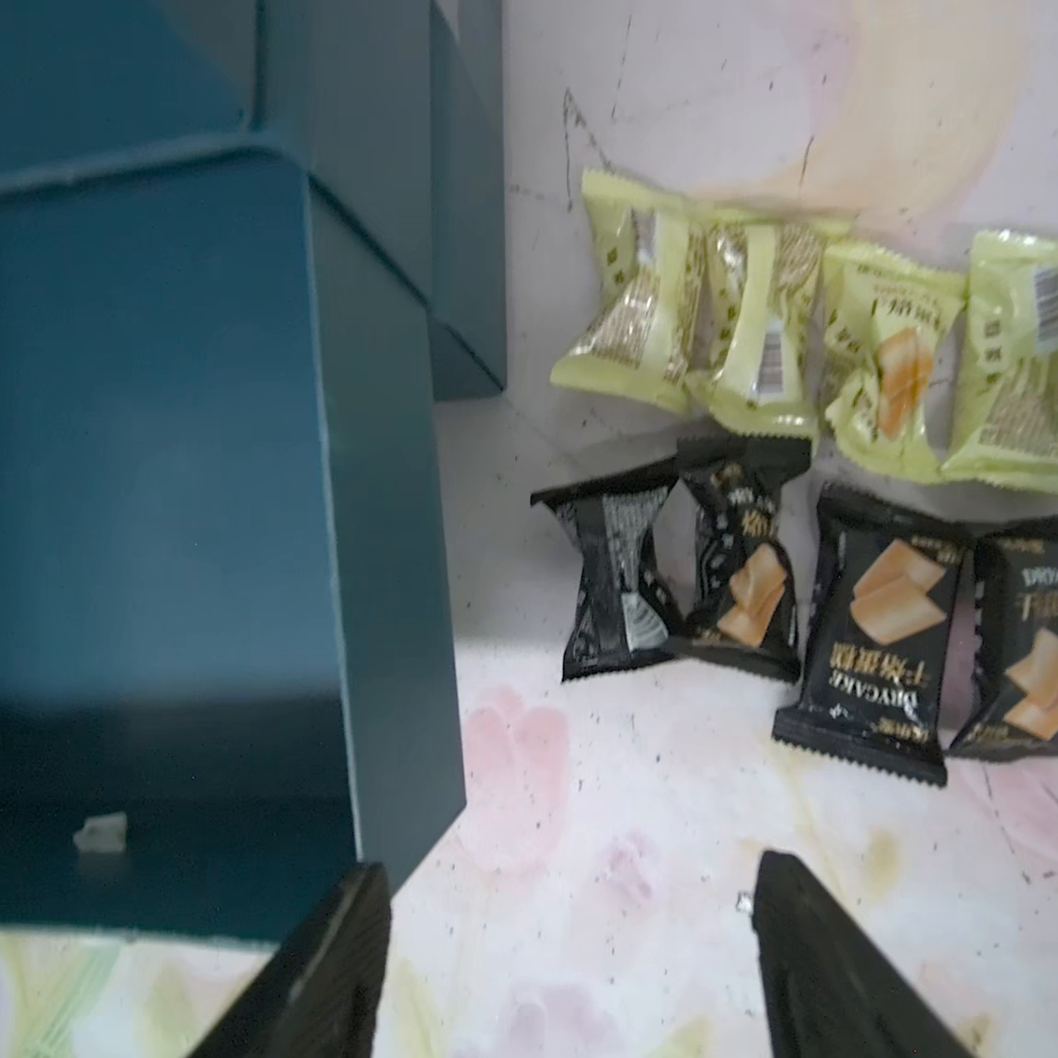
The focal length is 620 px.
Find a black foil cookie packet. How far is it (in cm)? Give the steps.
Pixel: (626, 611)
Edge pixels: (602, 477), (637, 668)
Apparent size = √((637 − 602)² + (668 − 477)²) = 194 px
Physical size ≈ 6.4 cm
Distance from the camera = focal length × physical size ÷ apparent size = 620 × 6.4 ÷ 194 = 20.5 cm
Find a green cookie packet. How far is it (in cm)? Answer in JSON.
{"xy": [1049, 293], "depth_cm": 20.2}
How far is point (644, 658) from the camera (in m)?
0.220
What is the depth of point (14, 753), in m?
0.203
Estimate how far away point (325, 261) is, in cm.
12.8
